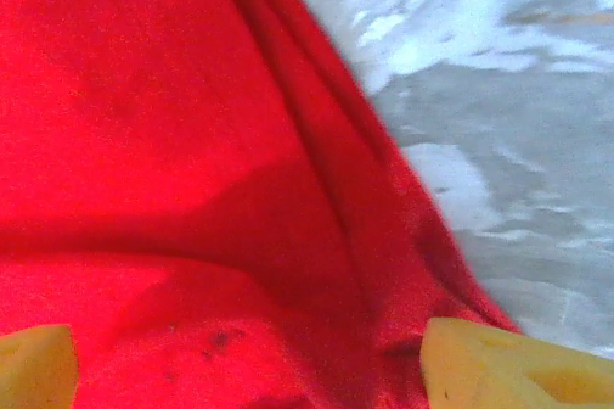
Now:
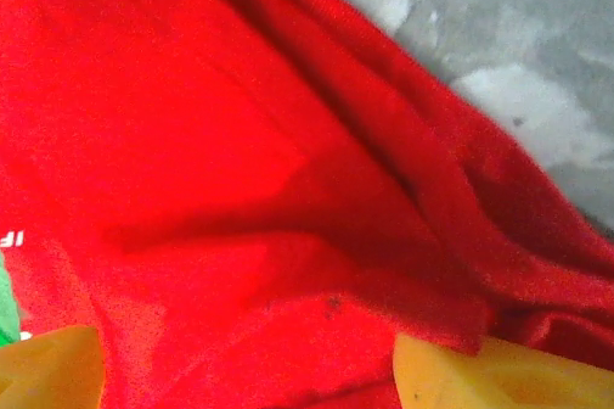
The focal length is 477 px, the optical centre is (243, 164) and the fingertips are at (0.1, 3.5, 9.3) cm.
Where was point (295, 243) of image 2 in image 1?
[204, 271]
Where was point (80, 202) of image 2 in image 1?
out of view
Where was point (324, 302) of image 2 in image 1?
[207, 339]
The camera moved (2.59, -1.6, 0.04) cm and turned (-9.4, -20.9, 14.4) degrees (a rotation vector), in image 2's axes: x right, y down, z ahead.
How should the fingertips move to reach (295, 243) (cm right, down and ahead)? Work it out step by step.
In image 1: (204, 271)
Lens distortion: small
Corrected for the turn = (204, 271) rotated by (9.4, 20.9, -14.4) degrees = (398, 178)
Parallax in x = 398 − 295 = 103 px
Pixels from centre = 398 − 243 = 155 px
Depth = (focal length × move right − pixels from centre × move ahead) ÷ parallax = (477 × 2.59 − 155 × 0.04) ÷ 103 = (1235.43 − 6.2) ÷ 103 = 1229.23 ÷ 103 = 11.9 cm
Right of the camera = (x − centre x) × depth ÷ focal length = (295 − 243) × 11.9 ÷ 477 = 1.3 cm
Down from the camera = (y − centre y) × depth ÷ focal length = (243 − 164) × 11.9 ÷ 477 = 2.0 cm
From the fingertips = (right, down, depth) − fingertips = (1.3, 2.0, 11.9) − (0.1, 3.5, 9.3) = (1.2, -1.5, 2.6) cm
Between the fingers? no
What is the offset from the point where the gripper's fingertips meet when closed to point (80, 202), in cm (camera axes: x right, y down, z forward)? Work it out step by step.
In image 1: out of view, so can't triangulate
Estimated depth ≈ 15.1 cm
Right of the camera = (x − centre x) × depth ÷ focal length = (80 − 243) × 15.1 ÷ 477 = -5.2 cm
Down from the camera = (y − centre y) × depth ÷ focal length = (202 − 164) × 15.1 ÷ 477 = 1.2 cm
From the fingertips = (right, down, depth) − fingertips = (-5.2, 1.2, 15.1) − (0.1, 3.5, 9.3) = (-5.3, -2.3, 5.8) cm
Between the fingers? no
